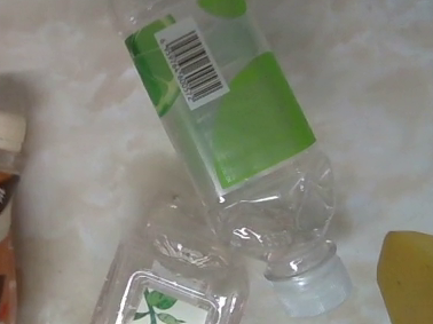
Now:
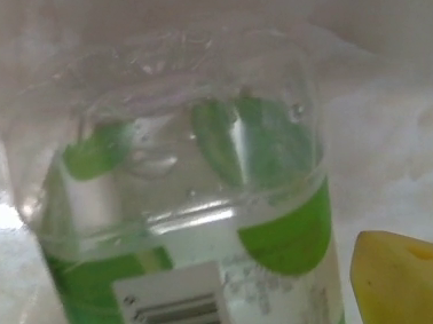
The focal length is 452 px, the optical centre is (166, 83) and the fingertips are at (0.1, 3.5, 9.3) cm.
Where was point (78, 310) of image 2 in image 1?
[143, 56]
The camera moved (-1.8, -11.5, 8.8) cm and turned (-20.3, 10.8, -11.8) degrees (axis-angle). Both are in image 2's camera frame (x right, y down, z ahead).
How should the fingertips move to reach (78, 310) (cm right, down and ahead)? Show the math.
In image 1: (143, 56)
Lens distortion: small
With the camera's turn undone = (143, 56) rotated by (20.3, -10.8, 11.8) degrees = (74, -133)
Shift in y = -133 − 310 = -443 px
Pixels from centre = -133 − 83 = -216 px
Depth = (focal length × move down − pixels from centre × move ahead) / shift = (452 × (-11.5) − (-216) × 8.8) / (-443) = (-5198 − (-1900.8)) / (-443) = -3297.2 / (-443) = 7.4 cm
Right of the camera = (x − centre x) × depth / focal length = (78 − 166) × 7.4 / 452 = -1.4 cm
Down from the camera = (y − centre y) × depth / focal length = (310 − 83) × 7.4 / 452 = 3.7 cm
From the fingertips = (right, down, depth) − fingertips = (-1.4, 3.7, 7.4) − (0.1, 3.5, 9.3) = (-1.5, 0.2, -1.9) cm
Between the fingers? yes
